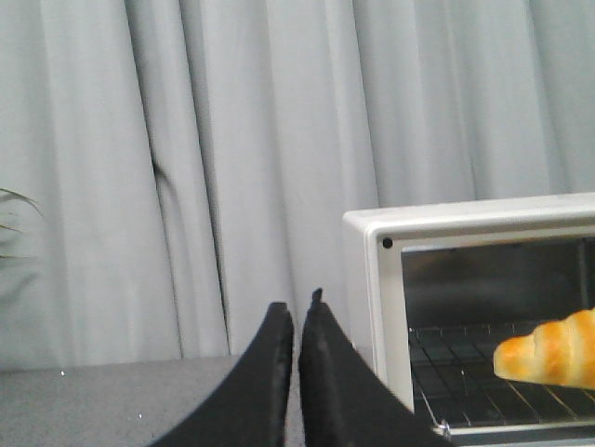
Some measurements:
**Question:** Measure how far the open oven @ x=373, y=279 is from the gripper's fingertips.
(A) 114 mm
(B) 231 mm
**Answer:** (B)

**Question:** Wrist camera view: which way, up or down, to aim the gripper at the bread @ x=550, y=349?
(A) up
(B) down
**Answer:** (B)

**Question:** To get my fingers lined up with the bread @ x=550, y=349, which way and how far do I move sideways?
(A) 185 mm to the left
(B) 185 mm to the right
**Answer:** (B)

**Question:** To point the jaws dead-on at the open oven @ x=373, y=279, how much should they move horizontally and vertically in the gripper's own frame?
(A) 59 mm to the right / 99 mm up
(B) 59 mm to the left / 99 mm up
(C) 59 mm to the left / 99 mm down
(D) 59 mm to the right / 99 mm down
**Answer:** (D)

